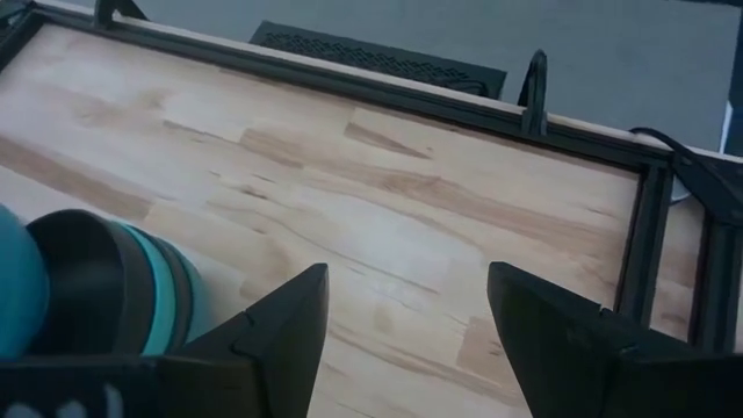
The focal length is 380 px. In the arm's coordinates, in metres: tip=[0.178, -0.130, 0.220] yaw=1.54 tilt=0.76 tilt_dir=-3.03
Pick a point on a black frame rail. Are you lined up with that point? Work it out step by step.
Black frame rail: pixel (711, 175)
Where the gripper would land if lowered vertically: (423, 336)
Gap right in the image ≈ 0.248 m
Gap up in the image ≈ 0.124 m
Image right, in the arm's axes = (cos(yaw), sin(yaw)) = (cos(1.54), sin(1.54)) = (0.031, 1.000)
Image up, in the arm's axes = (-sin(yaw), cos(yaw)) = (-1.000, 0.031)
Move = gap right * image right + gap up * image up = 0.248 * (0.031, 1.000) + 0.124 * (-1.000, 0.031) = (-0.116, 0.252) m
Target = tip + move = (0.178, -0.130) + (-0.116, 0.252) = (0.062, 0.122) m
Length of the move = sqrt((-0.116)^2 + 0.252^2) = 0.277 m
Lined up (within 0.02 m)? 0.277 >= 0.02, so no
